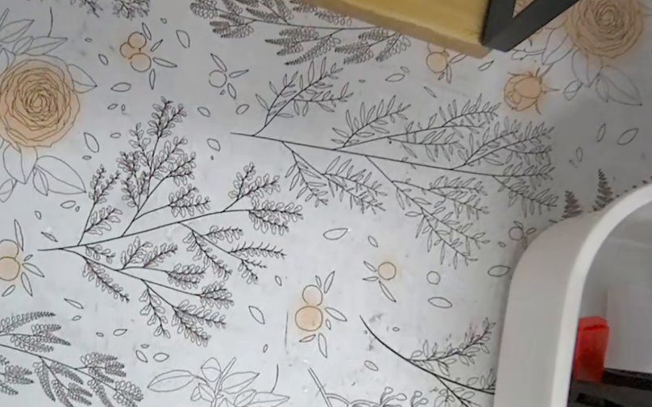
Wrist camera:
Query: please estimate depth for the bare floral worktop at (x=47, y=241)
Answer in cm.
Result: 22.8 cm
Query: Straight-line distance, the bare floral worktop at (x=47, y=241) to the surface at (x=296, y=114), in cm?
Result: 12.7 cm
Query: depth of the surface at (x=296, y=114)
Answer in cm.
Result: 25.7 cm
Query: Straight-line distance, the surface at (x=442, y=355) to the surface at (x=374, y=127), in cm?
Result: 10.4 cm
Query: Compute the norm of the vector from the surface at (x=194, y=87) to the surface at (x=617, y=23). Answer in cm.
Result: 20.9 cm
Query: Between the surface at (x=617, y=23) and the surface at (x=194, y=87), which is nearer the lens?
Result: the surface at (x=194, y=87)
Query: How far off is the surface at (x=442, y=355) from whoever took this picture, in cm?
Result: 26.5 cm
